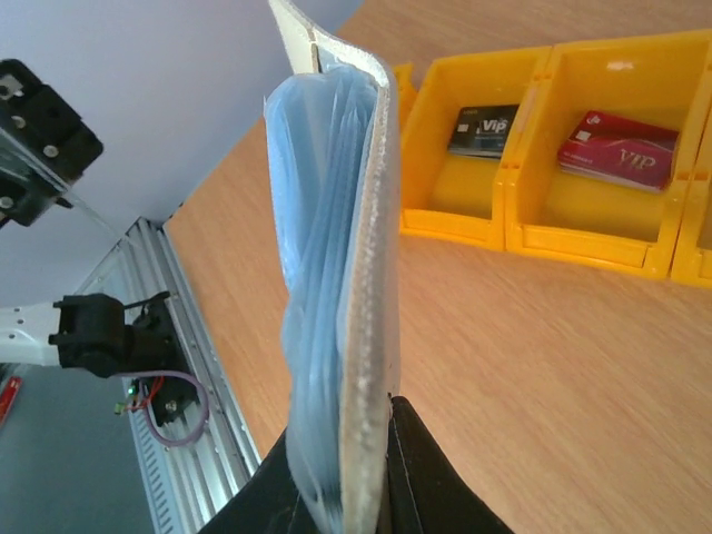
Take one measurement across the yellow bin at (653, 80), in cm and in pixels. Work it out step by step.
Actual span ≈ 18.1 cm
Edge pixels: (578, 262), (632, 38)
Span in the image = sqrt((632 - 578)^2 + (262 - 38)^2) = 230 px
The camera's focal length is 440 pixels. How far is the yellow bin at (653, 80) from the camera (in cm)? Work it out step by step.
Depth = focal length * actual span / span in the image = 440 * 18.1 / 230 = 34.6 cm
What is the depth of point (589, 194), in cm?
39.1
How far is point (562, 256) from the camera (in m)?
0.35
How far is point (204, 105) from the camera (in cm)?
74.3
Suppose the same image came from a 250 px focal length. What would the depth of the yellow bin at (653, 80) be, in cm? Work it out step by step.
Depth = focal length * actual span / span in the image = 250 * 18.1 / 230 = 19.7 cm
